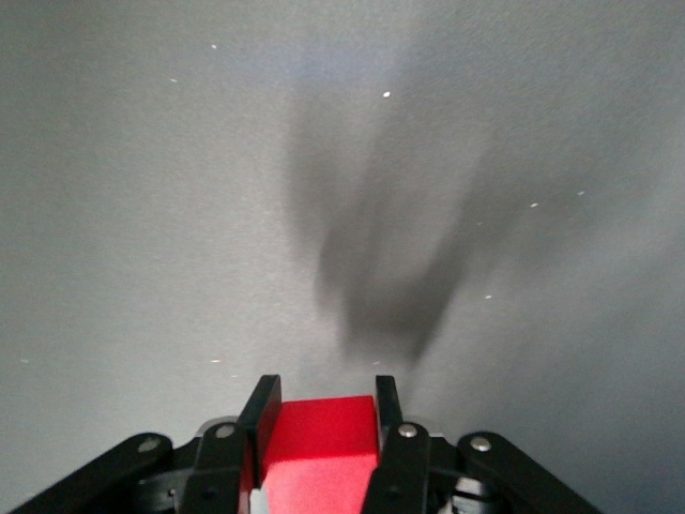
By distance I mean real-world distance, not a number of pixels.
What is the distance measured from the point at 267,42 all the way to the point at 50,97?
0.294 feet

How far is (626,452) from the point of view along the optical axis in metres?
0.202

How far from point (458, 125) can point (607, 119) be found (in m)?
0.052

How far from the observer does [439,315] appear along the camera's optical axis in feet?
0.597

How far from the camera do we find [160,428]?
22.5 cm

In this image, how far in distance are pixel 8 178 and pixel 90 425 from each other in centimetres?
13.8

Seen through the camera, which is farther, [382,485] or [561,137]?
[561,137]

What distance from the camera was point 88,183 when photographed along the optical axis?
0.173 metres

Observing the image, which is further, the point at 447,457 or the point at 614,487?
the point at 614,487

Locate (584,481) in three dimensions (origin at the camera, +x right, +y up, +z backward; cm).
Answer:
(12.4, -11.5, -21.1)

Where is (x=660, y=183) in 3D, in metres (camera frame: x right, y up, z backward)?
(0.117, 0.028, -0.152)

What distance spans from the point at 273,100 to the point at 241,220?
1.97 inches

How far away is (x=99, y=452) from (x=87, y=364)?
0.206 ft

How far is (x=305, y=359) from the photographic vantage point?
0.198m

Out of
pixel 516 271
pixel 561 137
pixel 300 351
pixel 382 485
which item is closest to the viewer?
pixel 382 485

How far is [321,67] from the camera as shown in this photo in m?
0.147

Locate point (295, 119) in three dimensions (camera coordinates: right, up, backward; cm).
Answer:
(-1.9, 5.2, -15.5)

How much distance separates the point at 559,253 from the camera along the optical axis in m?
0.166

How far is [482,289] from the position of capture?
0.575 ft

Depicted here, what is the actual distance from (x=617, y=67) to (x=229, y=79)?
0.444 ft

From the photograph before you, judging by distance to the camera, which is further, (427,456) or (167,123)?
(167,123)

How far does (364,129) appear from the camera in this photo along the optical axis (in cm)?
15.5

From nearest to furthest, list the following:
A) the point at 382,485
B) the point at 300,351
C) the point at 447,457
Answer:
the point at 382,485
the point at 447,457
the point at 300,351
